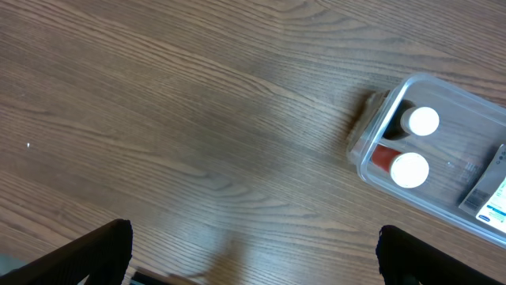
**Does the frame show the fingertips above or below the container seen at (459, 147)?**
In the frame, the fingertips are below the container seen at (459, 147).

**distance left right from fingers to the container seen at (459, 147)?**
Roughly 30.2 cm to the right.

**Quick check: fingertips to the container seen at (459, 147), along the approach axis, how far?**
Around 26.2 cm forward.

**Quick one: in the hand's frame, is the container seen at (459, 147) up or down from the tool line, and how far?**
Go 9.7 cm down.

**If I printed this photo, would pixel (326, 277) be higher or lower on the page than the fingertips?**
Pixel (326, 277) is lower in the photo.

